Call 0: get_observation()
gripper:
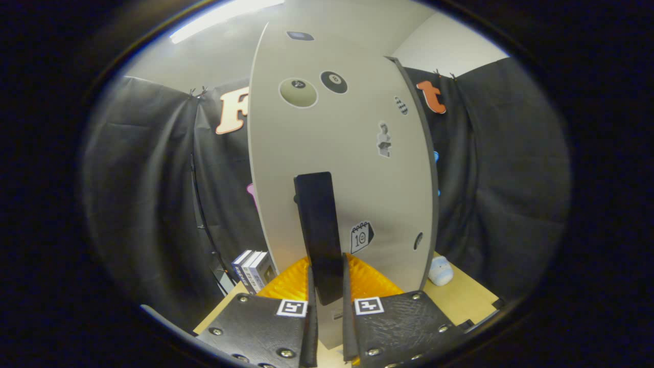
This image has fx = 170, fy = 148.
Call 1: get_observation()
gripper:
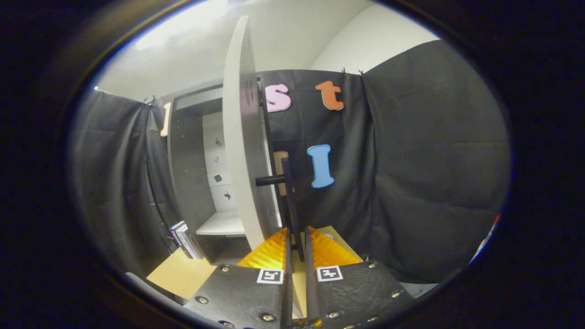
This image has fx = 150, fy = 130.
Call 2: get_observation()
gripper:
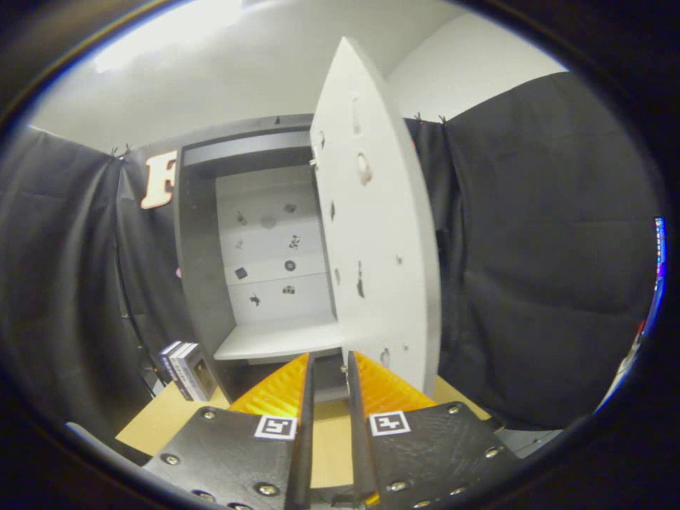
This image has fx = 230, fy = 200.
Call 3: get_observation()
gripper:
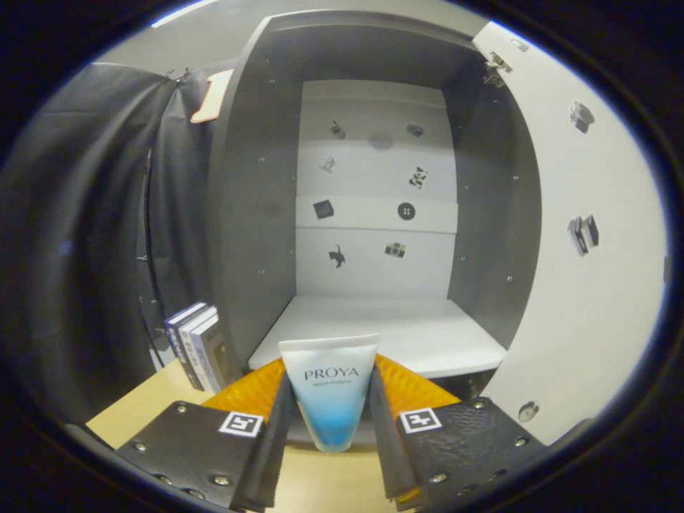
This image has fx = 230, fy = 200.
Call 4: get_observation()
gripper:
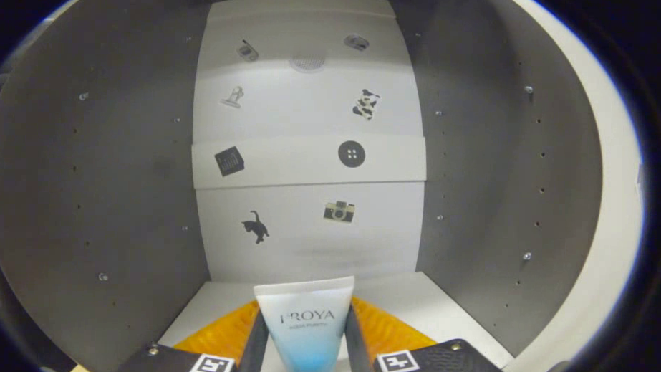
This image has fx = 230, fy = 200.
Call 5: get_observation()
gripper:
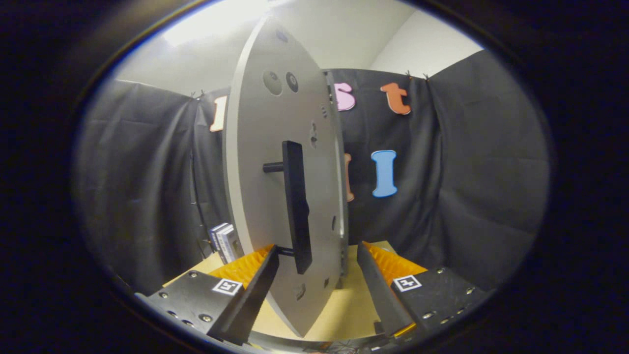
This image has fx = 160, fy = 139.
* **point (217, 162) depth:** 0.895 m
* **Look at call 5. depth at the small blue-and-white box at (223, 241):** 0.663 m
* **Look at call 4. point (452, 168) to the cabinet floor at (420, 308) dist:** 0.205 m
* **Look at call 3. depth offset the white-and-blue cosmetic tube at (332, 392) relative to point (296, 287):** -0.391 m
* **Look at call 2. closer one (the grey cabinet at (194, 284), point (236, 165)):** The grey cabinet at (194, 284)
